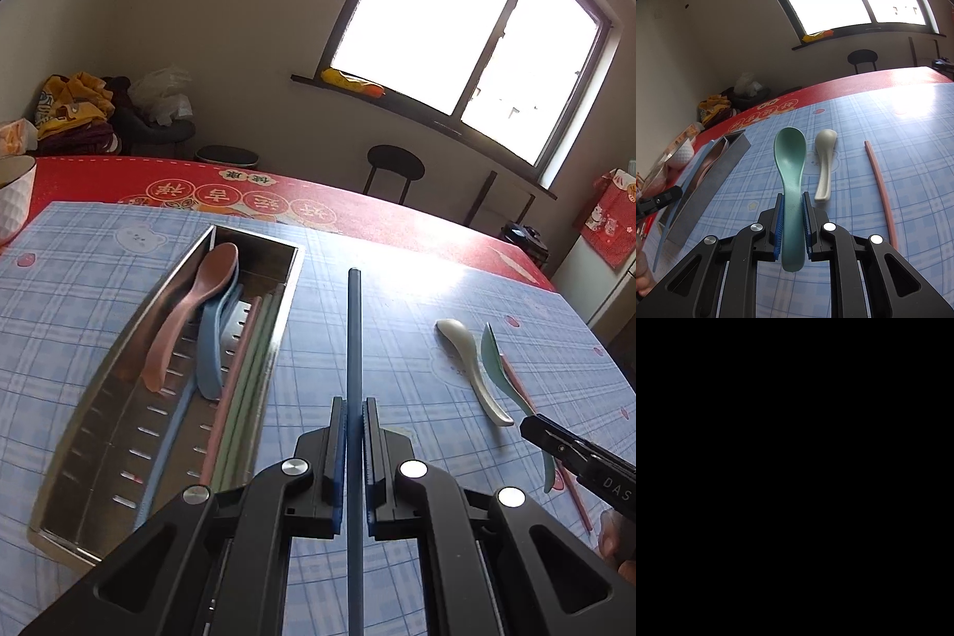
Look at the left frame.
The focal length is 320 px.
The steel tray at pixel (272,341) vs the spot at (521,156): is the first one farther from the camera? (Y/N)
N
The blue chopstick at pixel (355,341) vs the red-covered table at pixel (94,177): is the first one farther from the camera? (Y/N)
N
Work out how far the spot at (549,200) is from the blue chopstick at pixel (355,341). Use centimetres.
196.3
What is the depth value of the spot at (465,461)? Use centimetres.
20.8
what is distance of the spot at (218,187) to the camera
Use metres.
0.439
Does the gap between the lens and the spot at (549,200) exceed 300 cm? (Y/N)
N
